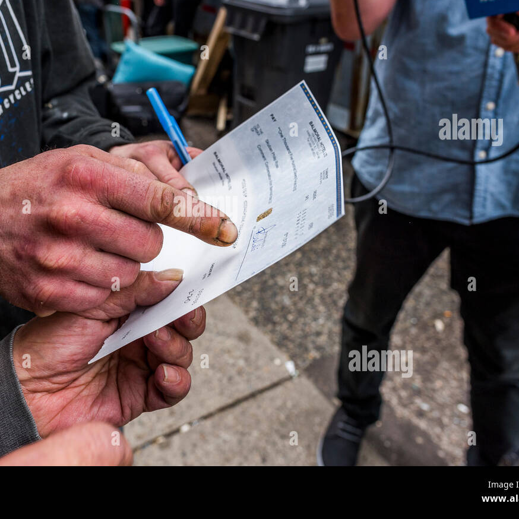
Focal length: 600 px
Question: What distance separates the blue ballpoint pen from the camera, in mm? No need to be exact.
Answer: 560 mm

Question: Which is farther from the spot the photo was taken from, the spot at (x=512, y=256) or the spot at (x=65, y=329)?
Answer: the spot at (x=512, y=256)

Question: Report the depth value at the spot at (x=464, y=167). Answer in mm. No need to be exact.
Answer: 833 mm

Question: What's the distance from my viewpoint to the spot at (x=18, y=174), in mm? No need to be exact.
Answer: 415 mm

